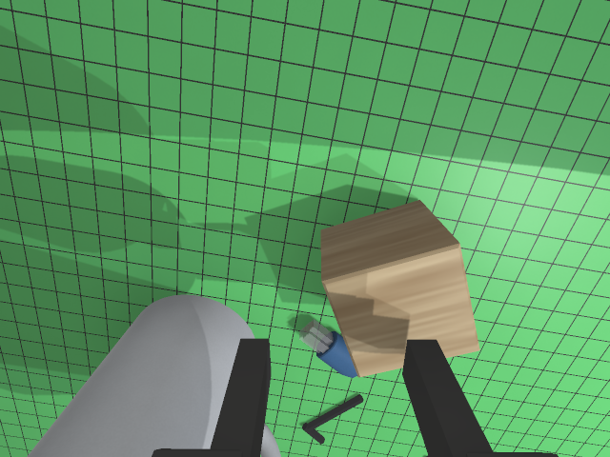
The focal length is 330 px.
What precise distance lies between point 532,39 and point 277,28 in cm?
10.0

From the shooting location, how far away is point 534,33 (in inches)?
5.04

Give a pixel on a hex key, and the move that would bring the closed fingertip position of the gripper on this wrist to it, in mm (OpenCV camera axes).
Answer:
(330, 416), offset (5, 75, 92)

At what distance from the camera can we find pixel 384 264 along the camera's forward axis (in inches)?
4.55

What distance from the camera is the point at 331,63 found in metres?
0.14

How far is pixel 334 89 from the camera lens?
0.454 ft

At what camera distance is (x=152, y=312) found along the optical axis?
0.562 feet

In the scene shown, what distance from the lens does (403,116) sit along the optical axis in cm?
14.2

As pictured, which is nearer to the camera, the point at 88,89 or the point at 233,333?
the point at 88,89

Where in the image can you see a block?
(396, 287)

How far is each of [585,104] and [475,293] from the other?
99 millimetres

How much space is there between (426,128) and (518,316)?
11.8cm

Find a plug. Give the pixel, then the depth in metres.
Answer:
(328, 347), 0.178 metres

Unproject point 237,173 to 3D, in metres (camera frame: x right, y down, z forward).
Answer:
(-0.032, -0.026, 0.154)

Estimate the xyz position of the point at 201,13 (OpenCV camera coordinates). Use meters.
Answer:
(-0.041, -0.085, 0.129)

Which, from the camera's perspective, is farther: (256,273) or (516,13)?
(256,273)

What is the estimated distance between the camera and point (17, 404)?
0.22 m

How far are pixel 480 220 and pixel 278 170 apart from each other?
10.1 cm

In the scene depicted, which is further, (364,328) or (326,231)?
(326,231)

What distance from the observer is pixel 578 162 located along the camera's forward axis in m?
0.15
